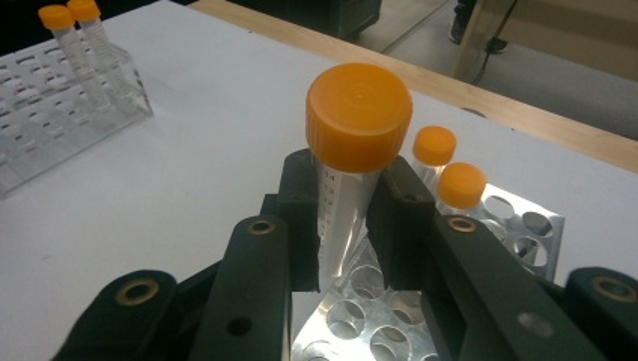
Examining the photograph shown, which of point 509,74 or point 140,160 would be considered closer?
point 140,160

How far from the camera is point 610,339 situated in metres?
0.05

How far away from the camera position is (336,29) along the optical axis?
1624 millimetres

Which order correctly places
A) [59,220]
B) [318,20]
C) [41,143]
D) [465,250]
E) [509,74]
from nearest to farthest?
[465,250], [59,220], [41,143], [318,20], [509,74]

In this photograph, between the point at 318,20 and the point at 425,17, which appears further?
the point at 425,17

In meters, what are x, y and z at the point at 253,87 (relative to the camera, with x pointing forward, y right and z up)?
(0.408, -0.080, 0.117)

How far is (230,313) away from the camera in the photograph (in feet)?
0.17

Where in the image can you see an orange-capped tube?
(354, 164)

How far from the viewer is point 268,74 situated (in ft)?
1.41

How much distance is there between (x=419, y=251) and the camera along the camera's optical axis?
0.08 metres

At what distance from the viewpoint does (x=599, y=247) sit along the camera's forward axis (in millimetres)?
278

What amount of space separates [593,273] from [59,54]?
0.41 metres

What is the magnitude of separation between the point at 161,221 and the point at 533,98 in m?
1.88

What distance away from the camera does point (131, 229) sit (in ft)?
0.88

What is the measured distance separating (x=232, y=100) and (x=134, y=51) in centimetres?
18.4

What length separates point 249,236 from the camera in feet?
0.23

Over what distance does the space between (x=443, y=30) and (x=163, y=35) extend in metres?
2.14

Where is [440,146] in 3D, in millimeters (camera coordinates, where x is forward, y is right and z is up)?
(165, 62, 18)
